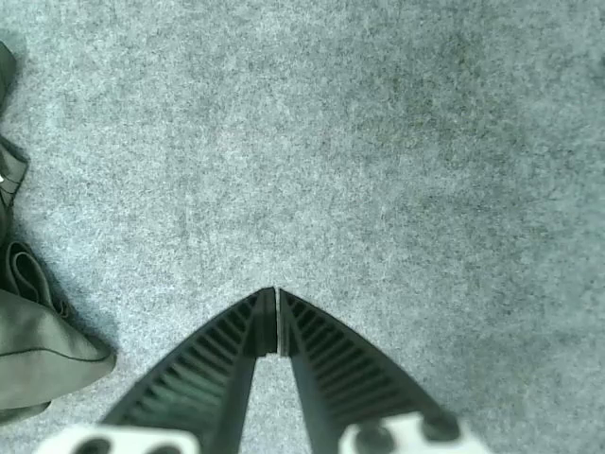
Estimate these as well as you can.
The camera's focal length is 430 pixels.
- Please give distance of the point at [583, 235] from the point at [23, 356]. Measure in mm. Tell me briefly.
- They're about 302 mm apart.
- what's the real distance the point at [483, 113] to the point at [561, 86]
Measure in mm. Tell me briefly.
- The distance is about 40 mm.
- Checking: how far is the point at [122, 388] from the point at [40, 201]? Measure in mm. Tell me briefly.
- Around 120 mm, point to point.
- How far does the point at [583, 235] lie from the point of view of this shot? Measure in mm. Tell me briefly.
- I'd say 232 mm.
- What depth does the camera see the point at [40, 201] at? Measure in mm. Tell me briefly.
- The camera is 238 mm from the point at [40, 201].
